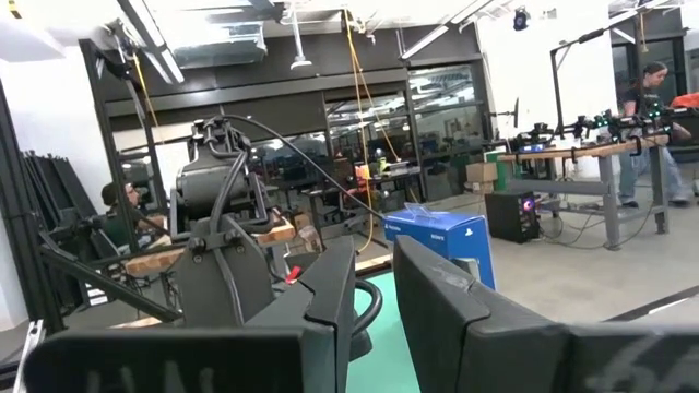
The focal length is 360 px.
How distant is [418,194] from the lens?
17.029ft

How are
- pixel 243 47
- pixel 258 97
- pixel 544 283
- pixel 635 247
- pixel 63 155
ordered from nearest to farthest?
1. pixel 544 283
2. pixel 635 247
3. pixel 63 155
4. pixel 243 47
5. pixel 258 97

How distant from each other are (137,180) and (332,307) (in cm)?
398.2

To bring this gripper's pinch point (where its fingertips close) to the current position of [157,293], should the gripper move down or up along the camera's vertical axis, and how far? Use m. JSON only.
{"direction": "down", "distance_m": 0.466}

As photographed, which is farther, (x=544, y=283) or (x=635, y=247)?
(x=635, y=247)

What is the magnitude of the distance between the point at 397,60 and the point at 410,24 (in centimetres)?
51.0

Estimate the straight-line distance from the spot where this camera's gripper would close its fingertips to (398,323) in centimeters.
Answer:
53.3

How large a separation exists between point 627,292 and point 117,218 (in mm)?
3314

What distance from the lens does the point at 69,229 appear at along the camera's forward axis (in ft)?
6.102

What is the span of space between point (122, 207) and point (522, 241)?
3.312 metres

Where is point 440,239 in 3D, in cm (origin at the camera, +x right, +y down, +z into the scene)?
(12.1, 5.8, 46.1)

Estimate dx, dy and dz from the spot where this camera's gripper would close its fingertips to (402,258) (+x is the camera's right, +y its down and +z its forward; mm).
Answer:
(4, -1, -13)

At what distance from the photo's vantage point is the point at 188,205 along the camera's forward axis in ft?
0.971

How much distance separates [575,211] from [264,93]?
153.02 inches

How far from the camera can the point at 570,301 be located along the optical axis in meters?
2.195

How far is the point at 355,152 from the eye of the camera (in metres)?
5.061

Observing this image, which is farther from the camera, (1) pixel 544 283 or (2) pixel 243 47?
(2) pixel 243 47

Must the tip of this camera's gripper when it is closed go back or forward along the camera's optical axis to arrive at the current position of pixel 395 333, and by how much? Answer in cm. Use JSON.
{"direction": "forward", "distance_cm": 46.2}

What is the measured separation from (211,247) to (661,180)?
385.7cm

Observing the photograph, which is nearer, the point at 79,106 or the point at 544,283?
the point at 544,283

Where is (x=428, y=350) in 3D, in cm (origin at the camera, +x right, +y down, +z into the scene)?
(1.8, 3.5, 7.9)

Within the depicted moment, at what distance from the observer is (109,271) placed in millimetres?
1720

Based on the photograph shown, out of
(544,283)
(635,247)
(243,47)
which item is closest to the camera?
(544,283)

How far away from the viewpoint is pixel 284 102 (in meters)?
4.840

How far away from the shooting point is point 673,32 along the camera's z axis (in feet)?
13.271

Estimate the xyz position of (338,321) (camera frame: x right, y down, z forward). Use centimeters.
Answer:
(-0.2, 2.2, 6.1)

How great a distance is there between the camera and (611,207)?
9.500 ft
